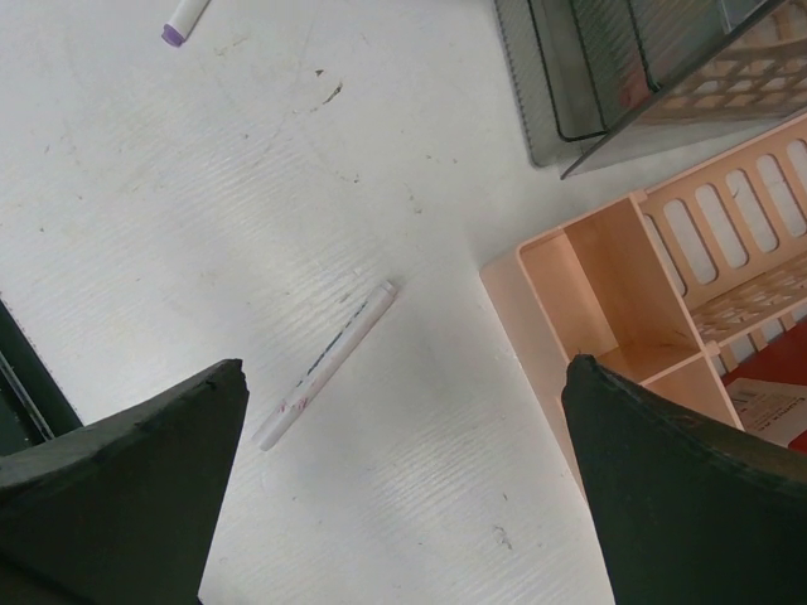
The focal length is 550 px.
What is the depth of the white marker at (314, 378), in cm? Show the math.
True span ~ 12.4 cm
Opposite edges: (258, 447), (391, 285)
Apparent span = sqrt((391 - 258)**2 + (447 - 285)**2) = 210 px
Distance from the camera = focal length * true span / apparent span = 550 * 12.4 / 210 = 32.5 cm
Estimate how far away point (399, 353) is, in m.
0.332
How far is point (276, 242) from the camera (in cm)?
33.0
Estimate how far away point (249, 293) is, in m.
0.327
